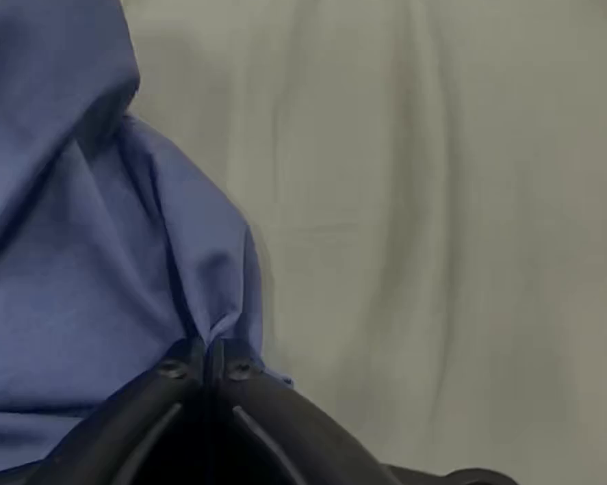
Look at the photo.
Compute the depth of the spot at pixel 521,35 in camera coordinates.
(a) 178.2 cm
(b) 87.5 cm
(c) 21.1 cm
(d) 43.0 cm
c
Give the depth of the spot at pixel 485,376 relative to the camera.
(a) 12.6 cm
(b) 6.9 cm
a
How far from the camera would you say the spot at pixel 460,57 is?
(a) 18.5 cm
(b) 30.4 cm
a
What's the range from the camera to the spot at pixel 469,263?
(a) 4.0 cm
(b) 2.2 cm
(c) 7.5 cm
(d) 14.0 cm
d
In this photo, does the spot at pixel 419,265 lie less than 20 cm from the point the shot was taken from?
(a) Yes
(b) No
a
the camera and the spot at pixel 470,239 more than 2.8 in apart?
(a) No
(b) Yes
b
